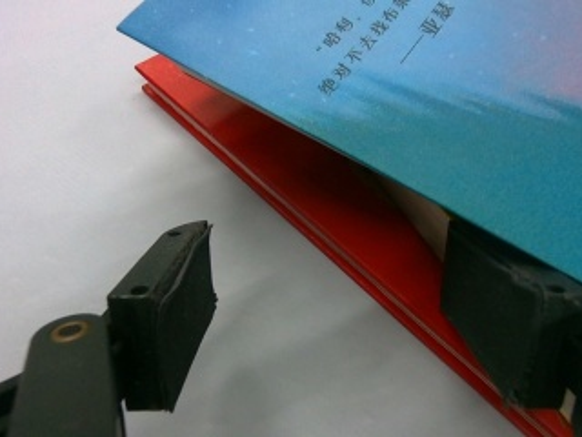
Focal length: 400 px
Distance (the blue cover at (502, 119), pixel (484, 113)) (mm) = 4
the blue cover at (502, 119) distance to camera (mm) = 93
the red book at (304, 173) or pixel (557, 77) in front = pixel (557, 77)
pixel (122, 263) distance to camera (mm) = 127
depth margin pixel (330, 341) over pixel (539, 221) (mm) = 44
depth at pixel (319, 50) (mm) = 108
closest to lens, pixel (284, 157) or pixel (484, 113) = pixel (484, 113)
